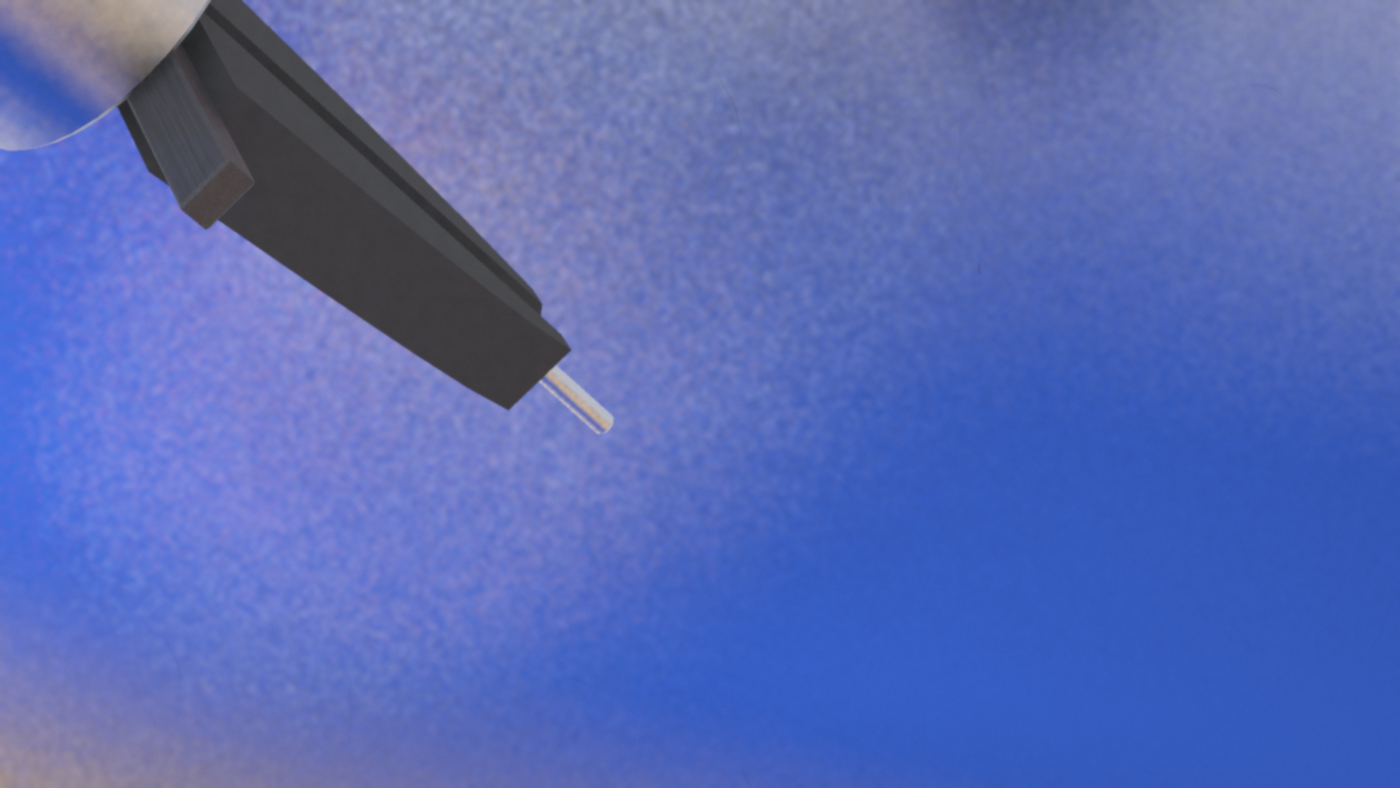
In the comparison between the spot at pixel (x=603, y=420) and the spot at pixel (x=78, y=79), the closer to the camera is the spot at pixel (x=78, y=79).
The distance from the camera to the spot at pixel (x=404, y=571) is 807 millimeters.
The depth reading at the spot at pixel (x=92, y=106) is 536 millimeters.
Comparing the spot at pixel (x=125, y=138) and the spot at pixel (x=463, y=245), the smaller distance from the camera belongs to the spot at pixel (x=463, y=245).
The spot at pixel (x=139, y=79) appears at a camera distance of 535 millimeters.
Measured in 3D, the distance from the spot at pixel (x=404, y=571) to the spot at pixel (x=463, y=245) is 209 millimeters.
